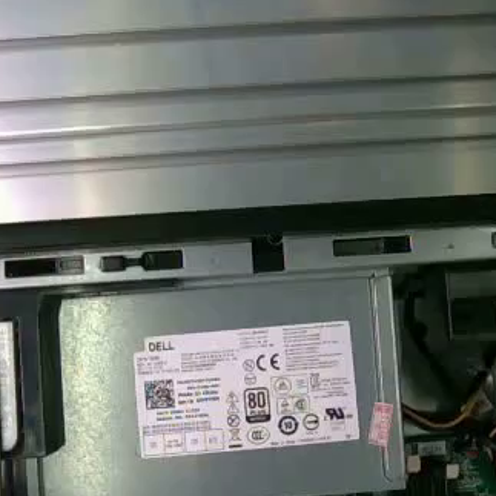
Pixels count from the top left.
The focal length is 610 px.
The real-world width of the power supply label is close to four centimetres.
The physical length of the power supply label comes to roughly eight centimetres.
